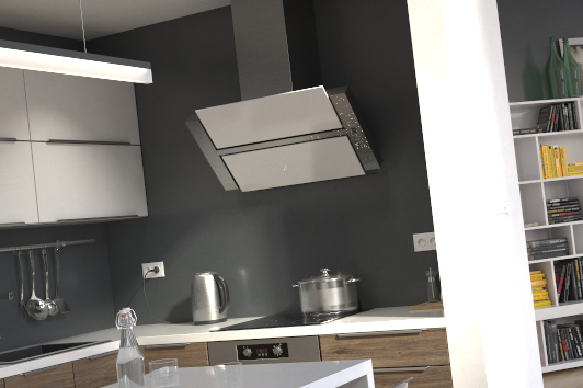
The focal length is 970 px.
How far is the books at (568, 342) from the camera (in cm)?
740.2
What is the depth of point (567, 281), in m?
7.533
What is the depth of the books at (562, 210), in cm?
756.4
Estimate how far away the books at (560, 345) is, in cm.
737.5
